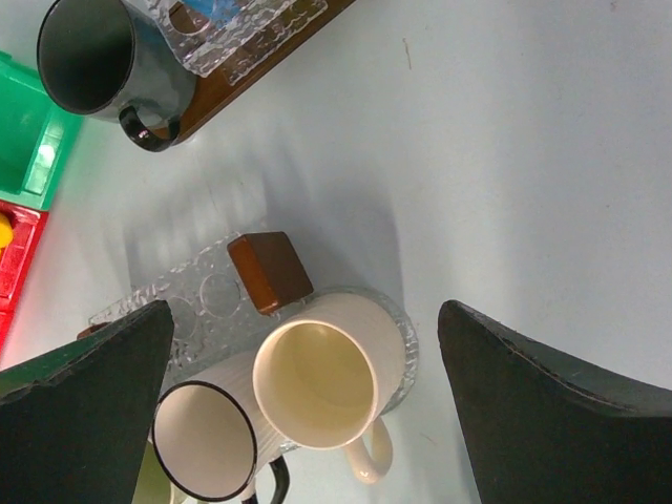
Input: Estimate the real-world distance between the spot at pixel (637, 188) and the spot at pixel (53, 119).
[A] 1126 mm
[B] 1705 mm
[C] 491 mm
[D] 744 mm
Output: C
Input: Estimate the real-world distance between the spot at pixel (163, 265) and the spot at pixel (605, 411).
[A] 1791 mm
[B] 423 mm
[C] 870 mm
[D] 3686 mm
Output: B
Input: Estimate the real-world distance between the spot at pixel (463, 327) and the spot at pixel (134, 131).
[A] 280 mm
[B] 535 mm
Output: A
